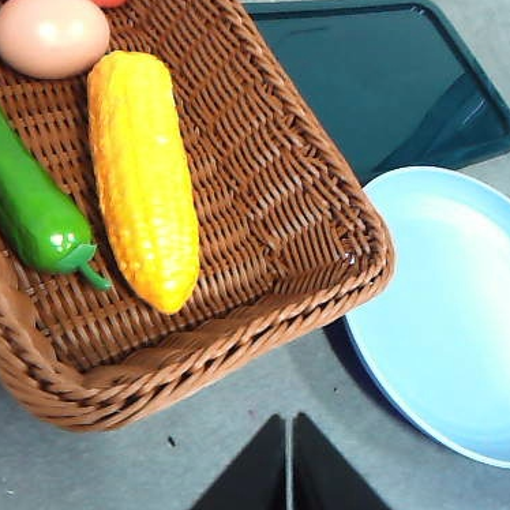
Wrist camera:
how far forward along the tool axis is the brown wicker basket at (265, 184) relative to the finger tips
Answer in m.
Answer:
0.239 meters
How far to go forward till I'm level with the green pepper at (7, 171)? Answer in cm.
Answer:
16.7 centimeters
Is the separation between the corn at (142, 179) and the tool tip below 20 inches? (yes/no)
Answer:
yes
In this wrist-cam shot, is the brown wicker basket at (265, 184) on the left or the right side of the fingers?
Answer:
left
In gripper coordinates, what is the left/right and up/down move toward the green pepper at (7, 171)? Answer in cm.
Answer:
left 12.4 centimeters and up 2.1 centimeters
